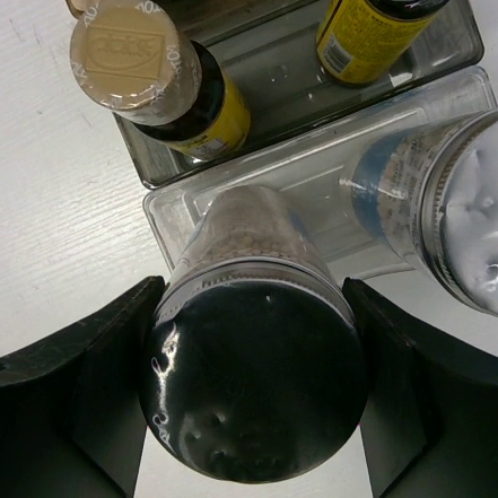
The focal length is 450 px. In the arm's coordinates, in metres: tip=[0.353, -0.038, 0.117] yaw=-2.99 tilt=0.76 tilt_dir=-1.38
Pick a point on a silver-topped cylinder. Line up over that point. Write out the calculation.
Silver-topped cylinder: pixel (256, 409)
Where the gripper would land: (252, 287)
Error right in the picture ≈ 0.004 m
Error up in the picture ≈ -0.015 m
Picture right, in the arm's axes = (cos(yaw), sin(yaw)) = (cos(-2.99), sin(-2.99)) = (-0.989, -0.151)
Picture up, in the arm's axes = (-sin(yaw), cos(yaw)) = (0.151, -0.989)
Move = error right × picture right + error up × picture up = 0.004 × (-0.989, -0.151) + (-0.015) × (0.151, -0.989) = (-0.006, 0.014) m
Target = tip + move = (0.353, -0.038) + (-0.006, 0.014) = (0.347, -0.024) m
Length of the move = √((-0.006)² + 0.014²) = 0.015 m
Lined up before moving (within 0.02 m)? 0.015 < 0.02, so yes
